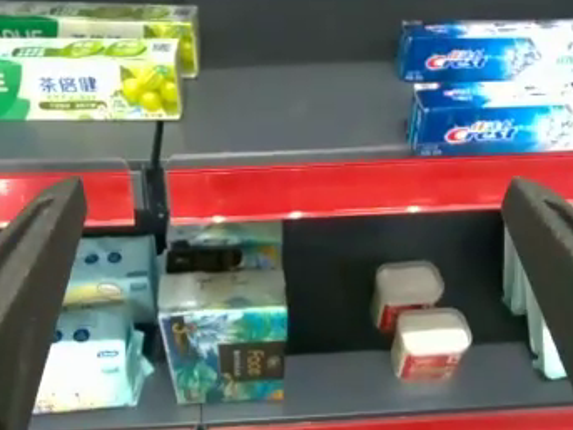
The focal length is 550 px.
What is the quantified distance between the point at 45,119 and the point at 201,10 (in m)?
0.231

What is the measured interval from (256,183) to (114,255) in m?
0.402

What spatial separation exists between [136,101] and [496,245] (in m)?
0.589

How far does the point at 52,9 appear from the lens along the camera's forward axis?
0.444 meters

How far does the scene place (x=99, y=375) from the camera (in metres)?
0.615

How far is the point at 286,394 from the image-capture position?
0.693 meters

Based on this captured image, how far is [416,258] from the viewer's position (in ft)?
2.626

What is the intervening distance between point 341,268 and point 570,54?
42.3 cm

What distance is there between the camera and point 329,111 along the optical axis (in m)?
0.432

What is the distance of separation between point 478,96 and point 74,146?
0.287 meters

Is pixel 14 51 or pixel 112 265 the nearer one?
pixel 14 51

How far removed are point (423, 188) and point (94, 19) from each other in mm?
294

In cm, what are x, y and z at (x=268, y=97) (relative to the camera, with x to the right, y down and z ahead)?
(-1.5, -9.5, 44.6)

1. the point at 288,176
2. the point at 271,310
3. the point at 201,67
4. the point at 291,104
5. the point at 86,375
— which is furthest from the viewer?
the point at 86,375

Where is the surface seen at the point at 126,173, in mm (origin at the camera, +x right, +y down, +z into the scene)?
(-112, -29, 377)

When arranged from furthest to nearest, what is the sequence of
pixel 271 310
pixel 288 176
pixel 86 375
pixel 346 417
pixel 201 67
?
pixel 346 417
pixel 86 375
pixel 271 310
pixel 201 67
pixel 288 176

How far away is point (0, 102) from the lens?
40.0 centimetres

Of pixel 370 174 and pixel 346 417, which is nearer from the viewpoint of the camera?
pixel 370 174

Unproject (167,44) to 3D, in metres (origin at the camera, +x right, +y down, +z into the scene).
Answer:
(-0.089, -0.128, 0.406)

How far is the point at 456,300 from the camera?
82.6 centimetres

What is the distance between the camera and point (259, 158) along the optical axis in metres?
0.385

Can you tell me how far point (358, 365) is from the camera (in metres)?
0.730
